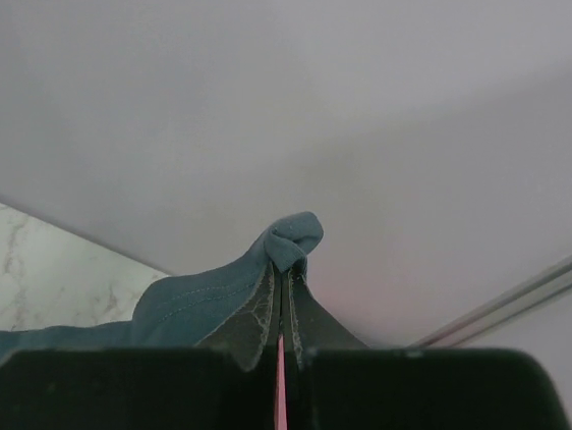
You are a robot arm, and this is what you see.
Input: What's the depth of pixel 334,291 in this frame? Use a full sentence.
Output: The distance from the camera to pixel 334,291 is 638 millimetres.
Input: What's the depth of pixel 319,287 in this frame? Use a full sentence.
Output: The distance from the camera to pixel 319,287 is 639 millimetres.
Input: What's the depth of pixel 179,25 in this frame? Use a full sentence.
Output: The distance from the camera to pixel 179,25 is 392 millimetres.
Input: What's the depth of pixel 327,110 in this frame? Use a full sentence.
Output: The distance from the camera to pixel 327,110 is 429 millimetres.
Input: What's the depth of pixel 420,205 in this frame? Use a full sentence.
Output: The distance from the camera to pixel 420,205 is 495 millimetres.
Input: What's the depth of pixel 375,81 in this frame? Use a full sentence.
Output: The distance from the camera to pixel 375,81 is 399 millimetres.
